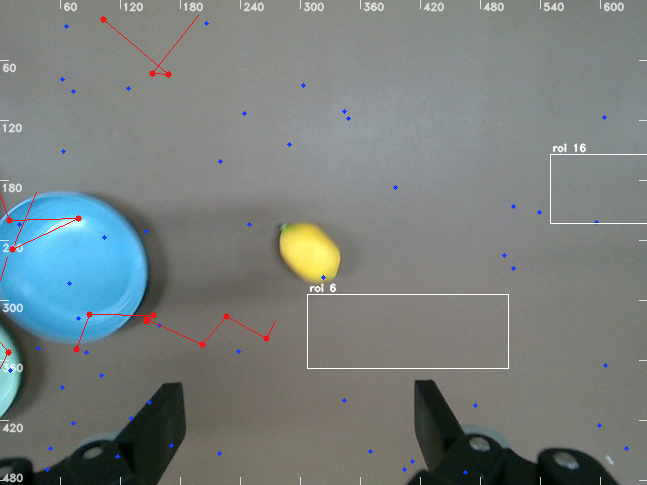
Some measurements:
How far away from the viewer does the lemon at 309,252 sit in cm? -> In this image, the depth of the lemon at 309,252 is roughly 49 cm.
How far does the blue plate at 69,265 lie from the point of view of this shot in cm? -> The blue plate at 69,265 is at a depth of 53 cm.
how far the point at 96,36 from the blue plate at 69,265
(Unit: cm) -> Going straight from the point at 96,36 to the blue plate at 69,265 covers 30 cm.
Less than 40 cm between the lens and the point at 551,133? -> no
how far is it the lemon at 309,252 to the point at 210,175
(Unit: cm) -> The segment joining the lemon at 309,252 and the point at 210,175 has a length of 17 cm.
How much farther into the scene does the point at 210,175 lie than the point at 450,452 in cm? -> Subtracting the depth of the point at 450,452 from that of the point at 210,175 gives 42 cm.
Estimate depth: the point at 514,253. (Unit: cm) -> From the look of it, the point at 514,253 is 56 cm from the camera.
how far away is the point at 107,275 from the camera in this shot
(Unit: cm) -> The point at 107,275 appears at a camera distance of 53 cm.
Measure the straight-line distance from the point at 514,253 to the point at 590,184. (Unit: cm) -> The direct distance between the point at 514,253 and the point at 590,184 works out to 14 cm.
